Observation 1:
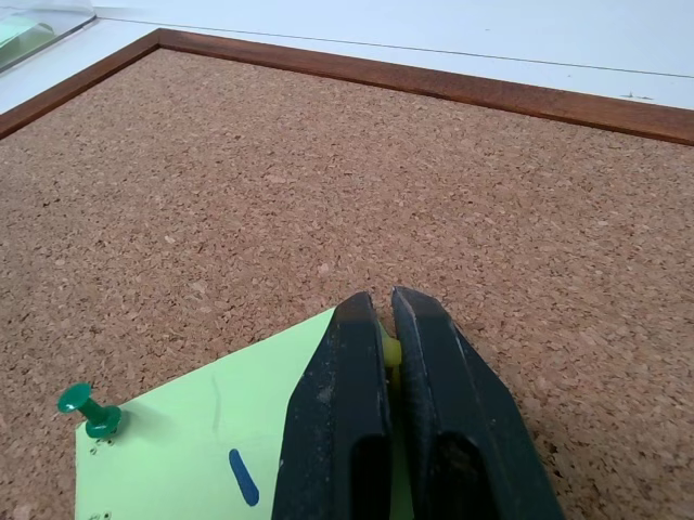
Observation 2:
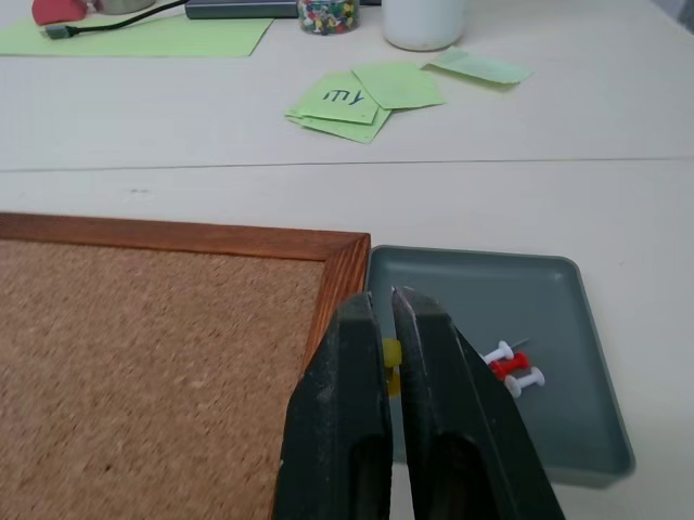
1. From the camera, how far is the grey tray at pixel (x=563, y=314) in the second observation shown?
191 millimetres
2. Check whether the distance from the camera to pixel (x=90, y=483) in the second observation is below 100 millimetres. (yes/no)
No
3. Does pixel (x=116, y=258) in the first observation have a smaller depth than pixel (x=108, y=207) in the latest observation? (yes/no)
Yes
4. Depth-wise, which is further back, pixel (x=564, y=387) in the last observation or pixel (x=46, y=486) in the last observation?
Pixel (x=564, y=387) in the last observation
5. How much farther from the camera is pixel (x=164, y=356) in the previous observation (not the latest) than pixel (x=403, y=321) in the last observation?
24 millimetres
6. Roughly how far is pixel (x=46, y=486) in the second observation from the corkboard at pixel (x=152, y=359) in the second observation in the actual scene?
51 millimetres
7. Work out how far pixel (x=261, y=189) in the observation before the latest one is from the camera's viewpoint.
147 millimetres
